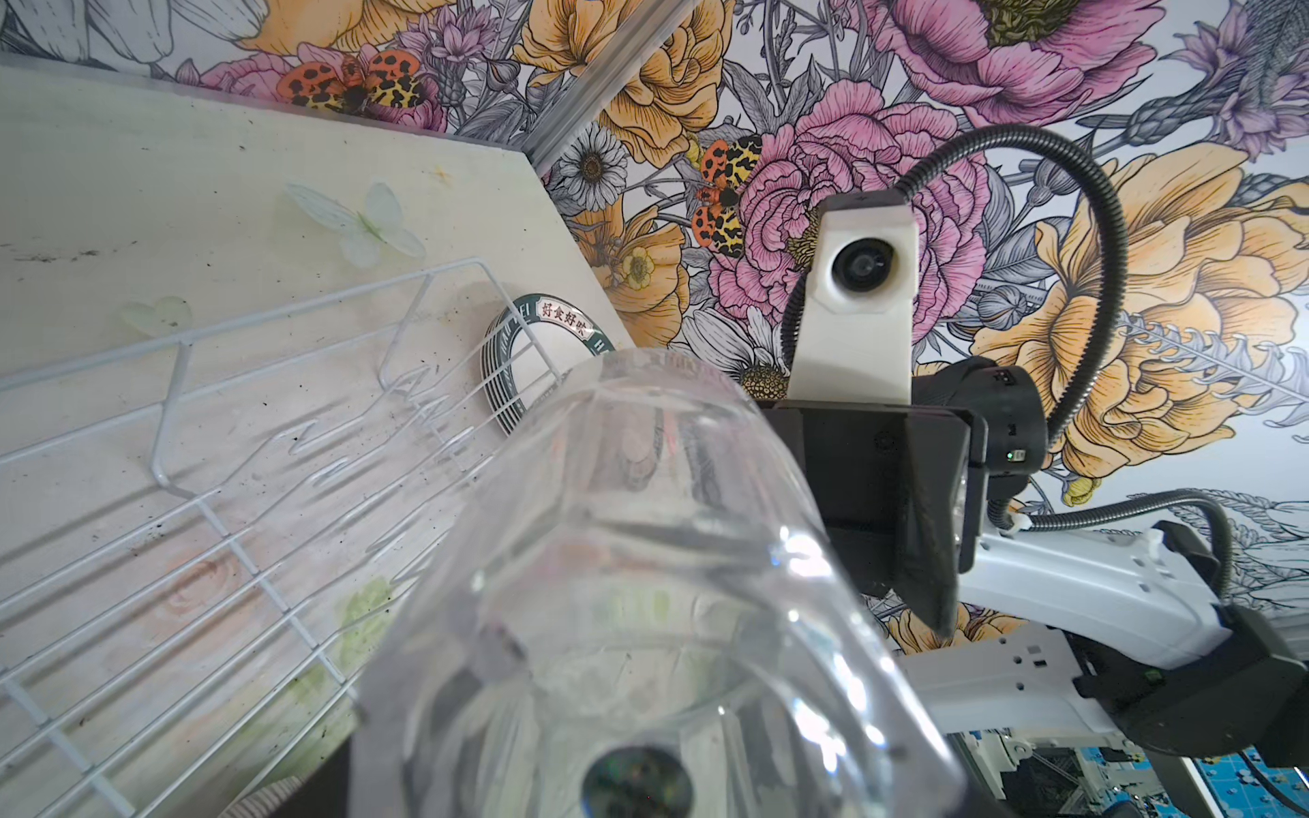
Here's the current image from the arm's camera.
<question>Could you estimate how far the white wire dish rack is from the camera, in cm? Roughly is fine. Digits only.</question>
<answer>27</answer>
